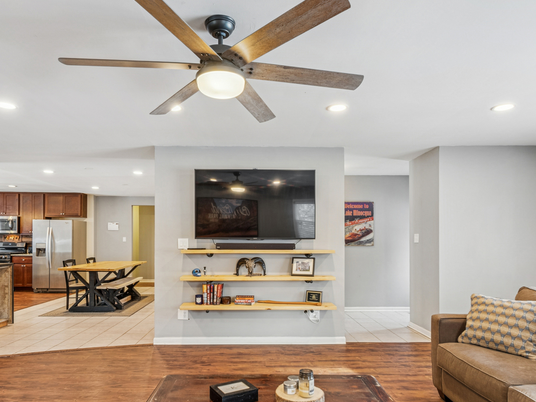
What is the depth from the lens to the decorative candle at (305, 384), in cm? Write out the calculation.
Edge pixels: (306, 368), (306, 397)
Actual size across the line of sight: about 13.6 cm
Size in pixels = 397 - 368 = 29 px
Focal length: about 330 px
Distance = focal length * actual size / size in pixels = 330 * 13.6 / 29 = 154.8 cm
